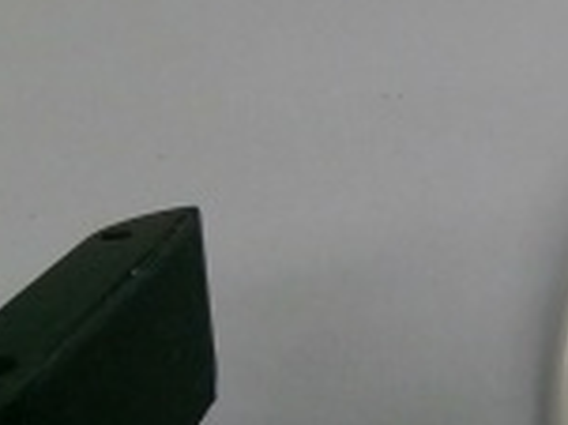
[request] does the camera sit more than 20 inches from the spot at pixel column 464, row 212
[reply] No
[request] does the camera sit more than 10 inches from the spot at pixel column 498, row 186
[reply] No
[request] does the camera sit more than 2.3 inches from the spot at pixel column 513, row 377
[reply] Yes
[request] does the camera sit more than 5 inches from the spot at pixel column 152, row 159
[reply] Yes
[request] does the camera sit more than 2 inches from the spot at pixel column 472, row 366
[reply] Yes
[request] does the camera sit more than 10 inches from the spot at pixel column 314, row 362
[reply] No
